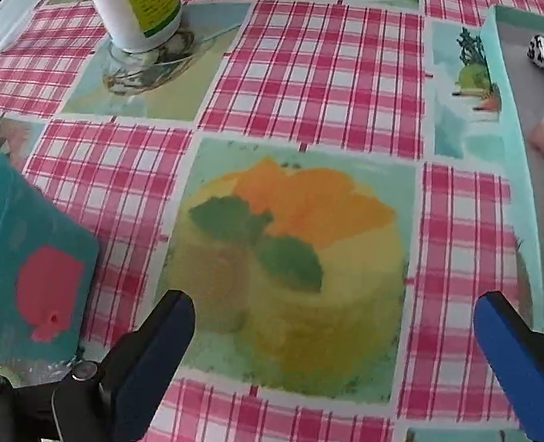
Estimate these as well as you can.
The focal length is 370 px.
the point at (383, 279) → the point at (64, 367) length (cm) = 17.0
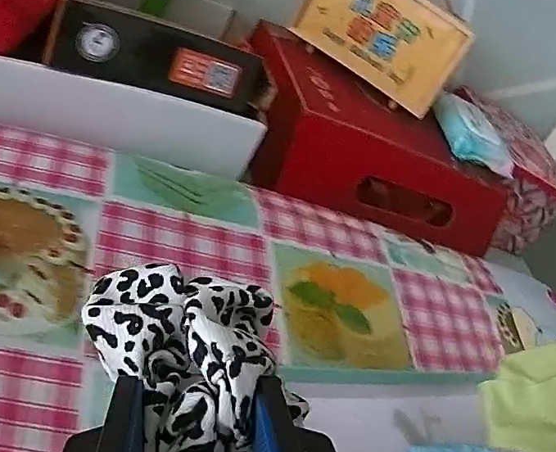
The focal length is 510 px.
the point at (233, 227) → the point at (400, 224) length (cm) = 27.1
